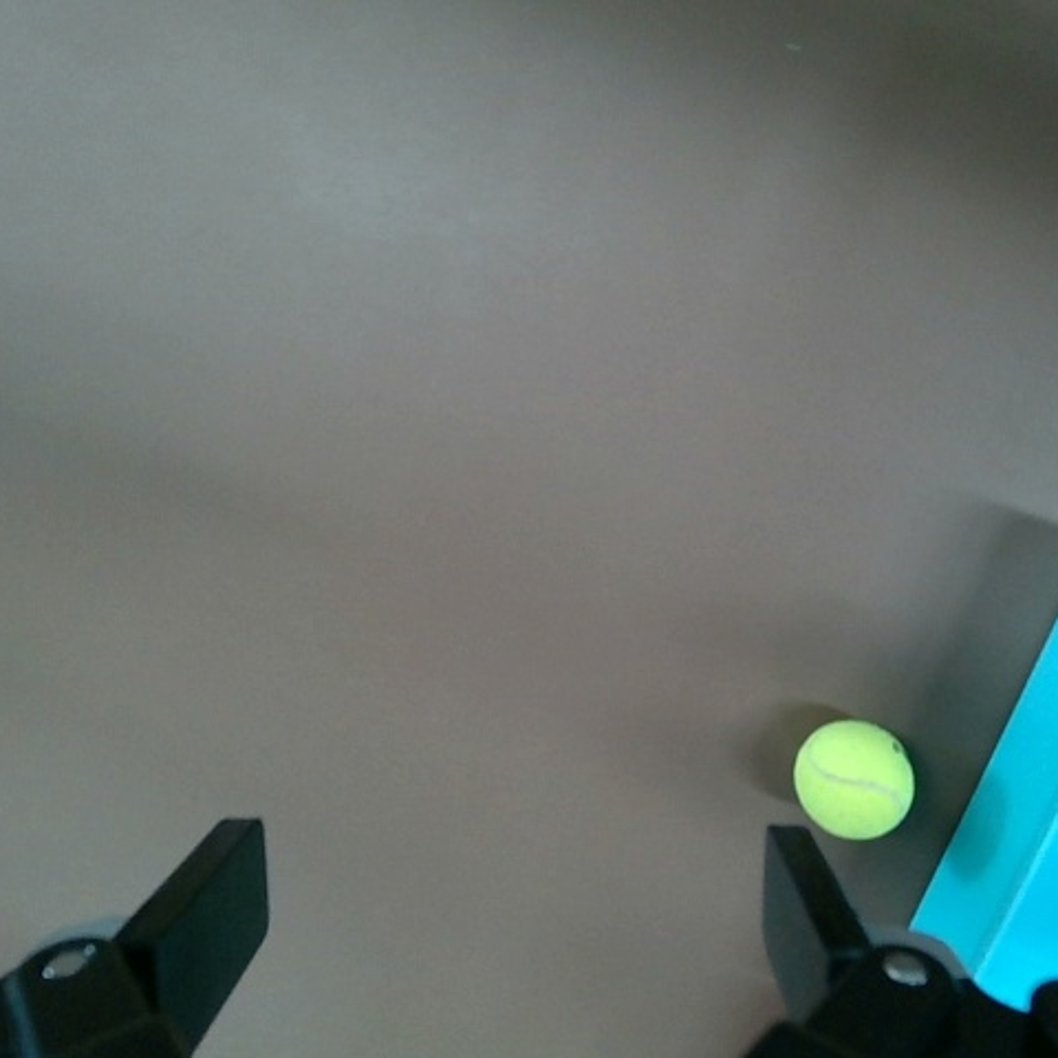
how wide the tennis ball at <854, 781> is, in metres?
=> Probably around 0.064 metres.
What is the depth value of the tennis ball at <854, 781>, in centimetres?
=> About 46.3 centimetres.
